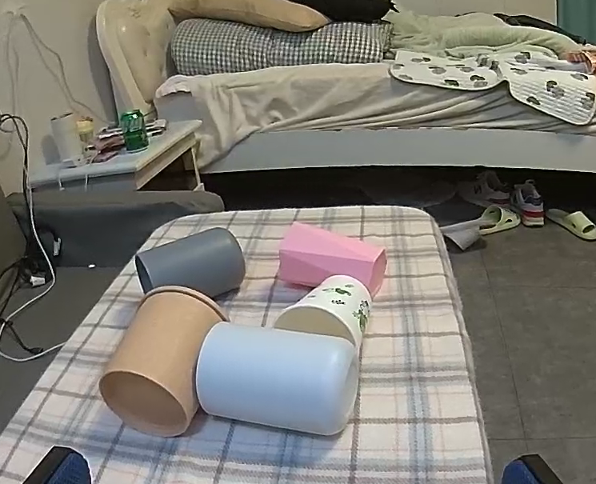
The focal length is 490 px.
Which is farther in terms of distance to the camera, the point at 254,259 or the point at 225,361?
the point at 254,259

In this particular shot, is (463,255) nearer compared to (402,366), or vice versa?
(402,366)

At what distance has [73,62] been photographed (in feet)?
4.932

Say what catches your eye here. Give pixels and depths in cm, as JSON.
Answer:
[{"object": "brown paper cup", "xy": [159, 362], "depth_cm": 32.6}, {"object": "dark grey cup", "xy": [190, 262], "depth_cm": 48.8}, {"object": "pale blue cup", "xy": [274, 378], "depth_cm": 31.6}, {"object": "white leaf-print cup", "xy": [326, 314], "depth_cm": 36.2}, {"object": "pink cup", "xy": [335, 255], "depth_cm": 48.1}]

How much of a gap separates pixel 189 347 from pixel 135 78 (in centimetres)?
162.0

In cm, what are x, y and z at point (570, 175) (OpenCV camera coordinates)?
(119.3, -32.7, 193.3)

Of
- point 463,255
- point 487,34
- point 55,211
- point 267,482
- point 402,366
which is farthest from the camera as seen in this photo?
point 487,34

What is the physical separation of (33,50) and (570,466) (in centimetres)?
178.2

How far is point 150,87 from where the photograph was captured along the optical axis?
1.772 meters

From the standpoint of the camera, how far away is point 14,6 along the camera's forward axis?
119.2 centimetres

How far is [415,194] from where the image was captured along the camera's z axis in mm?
1969

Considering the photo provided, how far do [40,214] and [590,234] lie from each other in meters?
1.770

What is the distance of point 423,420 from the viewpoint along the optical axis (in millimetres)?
337

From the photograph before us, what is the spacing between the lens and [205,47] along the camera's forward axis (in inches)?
71.46

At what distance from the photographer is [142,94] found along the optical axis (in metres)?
1.742

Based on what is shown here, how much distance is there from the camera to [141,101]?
173.3 cm

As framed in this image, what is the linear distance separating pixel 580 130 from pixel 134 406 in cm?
165.5

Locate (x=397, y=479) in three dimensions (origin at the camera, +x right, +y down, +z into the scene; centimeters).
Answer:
(6.6, 15.5, 29.3)
